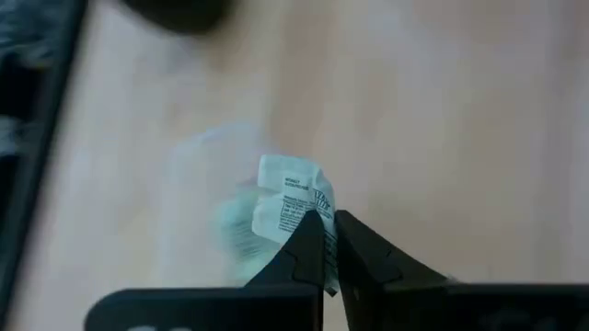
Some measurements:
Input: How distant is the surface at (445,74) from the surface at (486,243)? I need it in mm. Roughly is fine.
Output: 102 mm
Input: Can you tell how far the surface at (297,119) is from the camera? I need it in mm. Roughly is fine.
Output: 222 mm
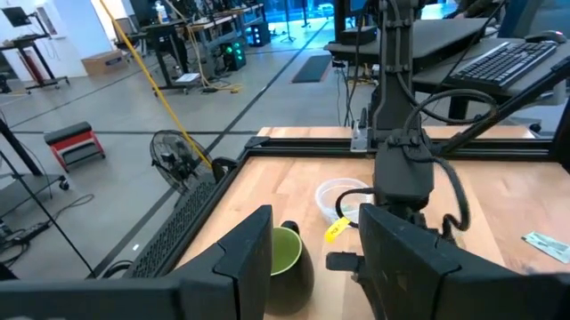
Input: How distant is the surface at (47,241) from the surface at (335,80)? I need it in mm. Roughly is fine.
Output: 3515 mm
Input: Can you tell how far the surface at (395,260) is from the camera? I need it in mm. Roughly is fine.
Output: 78 mm
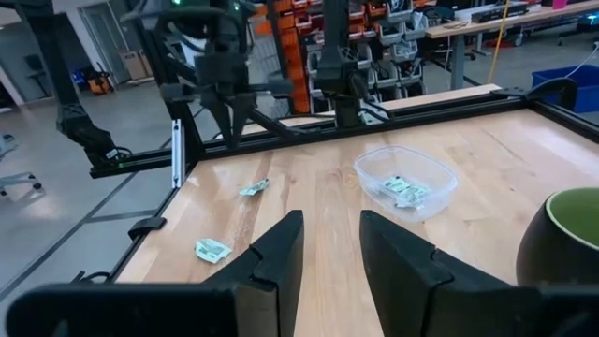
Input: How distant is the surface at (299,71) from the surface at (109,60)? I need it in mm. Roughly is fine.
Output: 4182 mm
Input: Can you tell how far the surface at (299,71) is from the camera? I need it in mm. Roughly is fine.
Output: 2321 mm
